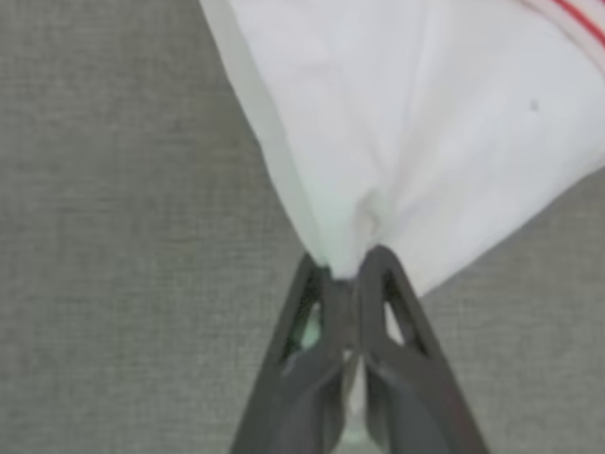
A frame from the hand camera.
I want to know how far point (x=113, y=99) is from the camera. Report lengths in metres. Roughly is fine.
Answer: 0.20
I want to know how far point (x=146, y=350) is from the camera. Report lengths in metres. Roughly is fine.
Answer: 0.20
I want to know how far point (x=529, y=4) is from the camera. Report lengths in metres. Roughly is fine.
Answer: 0.15
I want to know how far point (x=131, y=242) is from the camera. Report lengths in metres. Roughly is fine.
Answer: 0.20
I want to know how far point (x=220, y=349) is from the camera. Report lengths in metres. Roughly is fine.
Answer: 0.20
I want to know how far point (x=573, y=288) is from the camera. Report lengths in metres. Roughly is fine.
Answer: 0.20
